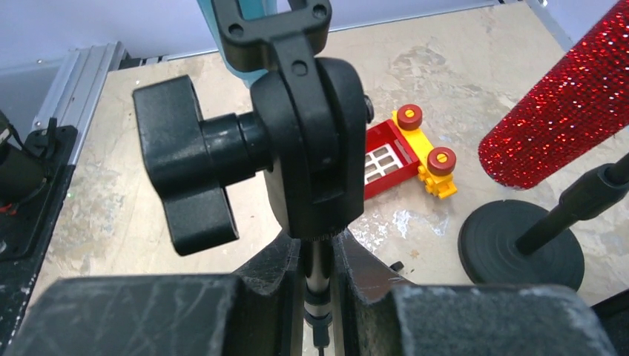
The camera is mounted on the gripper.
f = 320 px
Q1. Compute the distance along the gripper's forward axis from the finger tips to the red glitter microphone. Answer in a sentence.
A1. Along the gripper's pointing direction, the red glitter microphone lies ahead of the fingertips by 2.9 cm.

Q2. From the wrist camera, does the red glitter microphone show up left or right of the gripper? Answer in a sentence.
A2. In this image, the red glitter microphone sits on the gripper's right.

